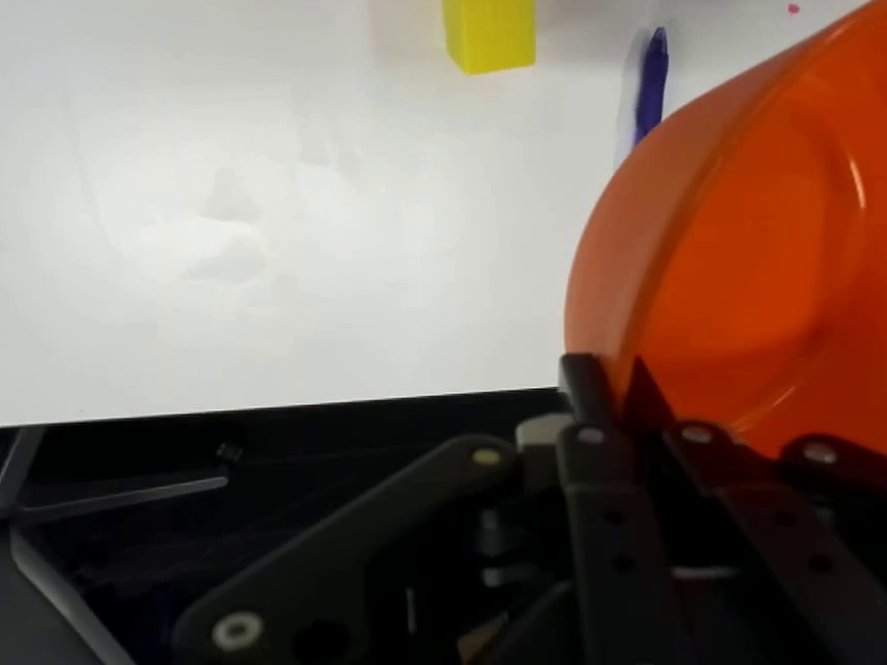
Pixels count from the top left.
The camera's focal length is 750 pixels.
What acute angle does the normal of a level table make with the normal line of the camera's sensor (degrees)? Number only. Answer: 40
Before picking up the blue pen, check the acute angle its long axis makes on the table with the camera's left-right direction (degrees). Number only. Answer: 89
